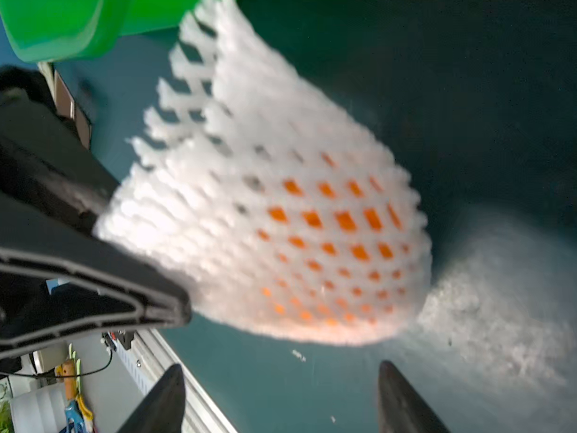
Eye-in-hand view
Checking the spot at (x=103, y=358) against the spot at (x=205, y=417), the one with less depth is the spot at (x=205, y=417).
Checking the spot at (x=538, y=217) against the spot at (x=315, y=422), the one with less depth is the spot at (x=538, y=217).
Checking the spot at (x=129, y=405) against the spot at (x=512, y=425), the one with less depth is the spot at (x=512, y=425).
The spot at (x=556, y=88) has a depth from the camera of 120 mm.
distance from the spot at (x=556, y=88) to the spot at (x=205, y=417) is roughly 382 mm
The spot at (x=129, y=405) and the spot at (x=538, y=217) are 598 mm apart.
The distance of the spot at (x=103, y=358) from the spot at (x=512, y=425) is about 625 mm.
